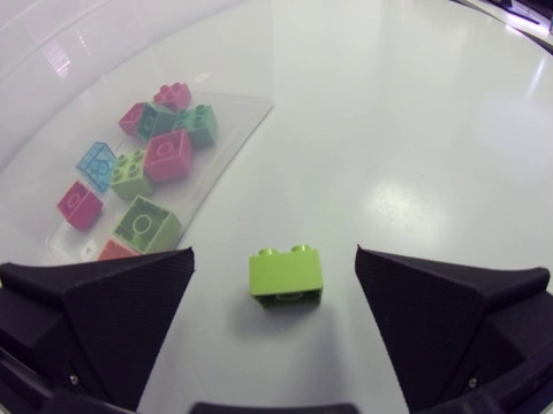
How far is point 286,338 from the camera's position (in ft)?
0.406

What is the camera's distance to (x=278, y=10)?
0.414 metres

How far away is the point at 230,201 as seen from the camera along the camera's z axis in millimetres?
175

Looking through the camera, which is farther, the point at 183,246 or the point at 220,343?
the point at 183,246

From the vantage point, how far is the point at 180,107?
0.389 ft

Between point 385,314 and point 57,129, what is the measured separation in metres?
0.129

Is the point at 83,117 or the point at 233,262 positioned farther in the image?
the point at 233,262

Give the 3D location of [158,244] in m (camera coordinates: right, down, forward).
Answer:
(-0.068, 0.023, 0.140)

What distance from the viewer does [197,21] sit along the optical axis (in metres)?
0.098

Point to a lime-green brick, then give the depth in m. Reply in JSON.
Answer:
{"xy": [285, 278], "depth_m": 0.111}

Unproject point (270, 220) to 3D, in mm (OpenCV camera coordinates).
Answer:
(-4, 8, 163)

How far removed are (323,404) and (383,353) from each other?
4.0 cm

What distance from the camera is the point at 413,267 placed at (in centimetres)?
6.7

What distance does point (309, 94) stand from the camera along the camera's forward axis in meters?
0.230

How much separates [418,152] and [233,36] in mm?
156

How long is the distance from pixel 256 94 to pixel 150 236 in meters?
0.130

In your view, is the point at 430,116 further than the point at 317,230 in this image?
Yes

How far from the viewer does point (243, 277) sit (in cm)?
14.5
